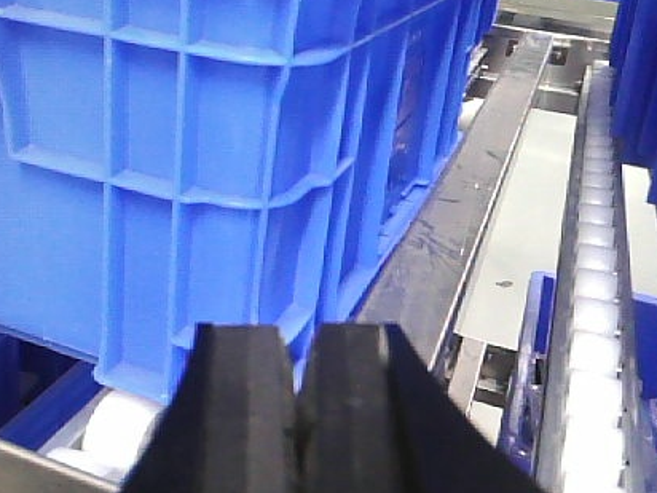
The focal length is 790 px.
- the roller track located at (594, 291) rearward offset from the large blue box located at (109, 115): 202 millimetres
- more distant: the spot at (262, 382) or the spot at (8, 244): the spot at (8, 244)
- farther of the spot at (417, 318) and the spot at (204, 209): the spot at (417, 318)
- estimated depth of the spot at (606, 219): 529 millimetres
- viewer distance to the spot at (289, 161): 253 millimetres
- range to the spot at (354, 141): 306 millimetres
